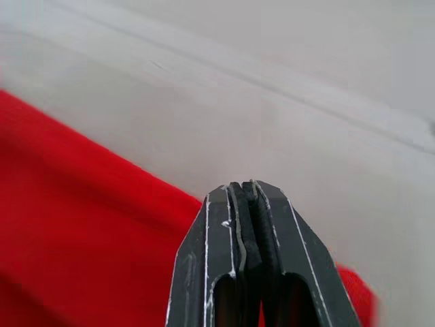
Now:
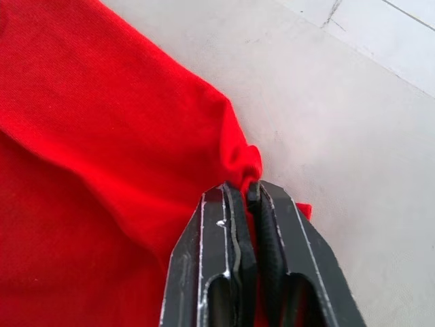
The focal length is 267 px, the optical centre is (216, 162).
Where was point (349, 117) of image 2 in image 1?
[306, 192]
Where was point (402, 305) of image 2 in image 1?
out of view
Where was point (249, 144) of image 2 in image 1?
hidden
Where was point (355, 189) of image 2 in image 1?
hidden
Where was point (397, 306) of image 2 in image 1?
out of view
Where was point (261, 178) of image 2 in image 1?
hidden
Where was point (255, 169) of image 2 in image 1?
hidden
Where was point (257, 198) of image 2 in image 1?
on the gripper
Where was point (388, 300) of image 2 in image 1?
out of view
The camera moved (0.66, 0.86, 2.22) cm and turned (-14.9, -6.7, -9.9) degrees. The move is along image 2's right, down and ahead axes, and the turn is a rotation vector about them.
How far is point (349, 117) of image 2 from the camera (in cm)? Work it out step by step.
In image 1: (306, 192)
Lens distortion: small
With the camera's turn undone = (306, 192) rotated by (14.9, 6.7, 9.9) degrees = (341, 141)
Parallax in y = 141 - 117 = 24 px
Pixels from centre = 141 - 162 = -21 px
Depth = (focal length · move down - pixels from centre · move ahead) / parallax = (267 · 0.86 - (-21) · 2.22) / 24 = (229.62 - (-46.62)) / 24 = 276.24 / 24 = 11.5 cm
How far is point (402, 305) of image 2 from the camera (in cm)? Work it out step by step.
In image 1: out of view, so can't triangulate
Depth ≈ 9.0 cm
